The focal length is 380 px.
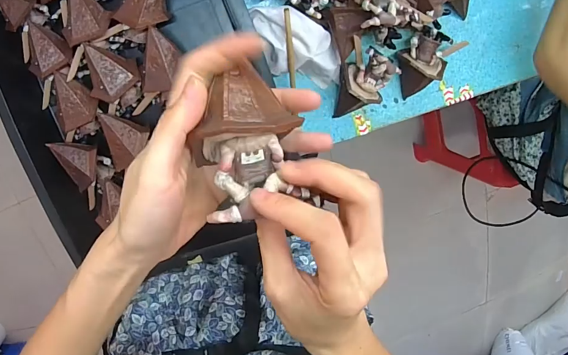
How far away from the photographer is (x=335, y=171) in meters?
0.193

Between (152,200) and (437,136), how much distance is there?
104.5 cm

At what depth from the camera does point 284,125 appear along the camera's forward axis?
20.2 centimetres

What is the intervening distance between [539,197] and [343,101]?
0.550m

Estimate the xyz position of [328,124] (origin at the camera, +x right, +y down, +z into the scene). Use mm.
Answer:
(59, -69, 494)

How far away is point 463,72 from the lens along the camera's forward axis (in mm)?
480

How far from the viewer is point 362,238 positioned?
19.4cm

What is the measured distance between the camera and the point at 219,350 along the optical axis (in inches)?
14.21

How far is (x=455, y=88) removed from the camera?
48.7cm

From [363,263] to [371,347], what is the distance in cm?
11.3

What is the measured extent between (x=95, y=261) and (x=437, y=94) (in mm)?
467

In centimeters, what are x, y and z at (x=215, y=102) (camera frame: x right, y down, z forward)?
(-3.6, -4.1, 20.1)

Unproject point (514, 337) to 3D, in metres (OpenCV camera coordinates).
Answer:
(1.154, 0.735, 1.459)

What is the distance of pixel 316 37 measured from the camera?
394 millimetres

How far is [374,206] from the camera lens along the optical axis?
0.191m

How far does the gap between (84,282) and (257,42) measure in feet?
0.604

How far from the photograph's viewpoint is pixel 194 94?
187 mm
